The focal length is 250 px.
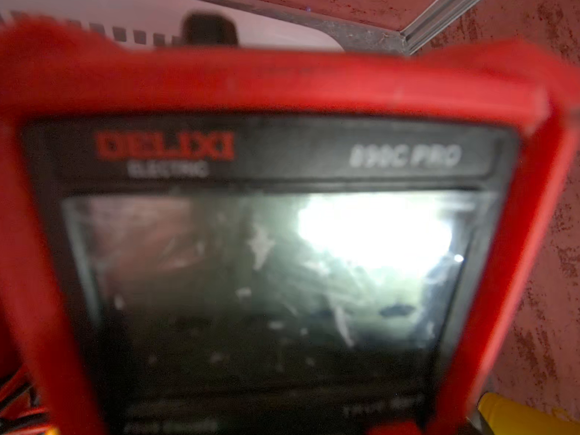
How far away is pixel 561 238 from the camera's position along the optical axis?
15.68 inches

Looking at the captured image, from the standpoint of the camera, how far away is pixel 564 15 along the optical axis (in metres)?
0.358

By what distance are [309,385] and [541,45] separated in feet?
1.794

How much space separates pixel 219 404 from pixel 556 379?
2.026ft

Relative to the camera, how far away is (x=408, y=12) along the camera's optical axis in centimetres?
44.9

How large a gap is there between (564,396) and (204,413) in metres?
0.631

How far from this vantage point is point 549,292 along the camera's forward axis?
0.420m

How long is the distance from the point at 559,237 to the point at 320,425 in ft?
1.714

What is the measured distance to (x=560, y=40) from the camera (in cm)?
36.5

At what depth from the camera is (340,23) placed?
370 mm

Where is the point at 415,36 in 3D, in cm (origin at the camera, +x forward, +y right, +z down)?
(48.4, 23.3, -31.8)

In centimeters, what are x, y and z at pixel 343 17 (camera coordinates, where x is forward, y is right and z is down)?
(40.9, 8.6, -30.4)

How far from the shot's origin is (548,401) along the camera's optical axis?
44.4cm

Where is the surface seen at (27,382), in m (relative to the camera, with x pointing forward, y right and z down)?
(0.099, -0.112, 0.066)

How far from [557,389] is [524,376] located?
3.8 cm

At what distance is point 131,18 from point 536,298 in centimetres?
61.4

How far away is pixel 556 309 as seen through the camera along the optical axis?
1.369ft

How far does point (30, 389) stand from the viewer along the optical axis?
9.8 cm
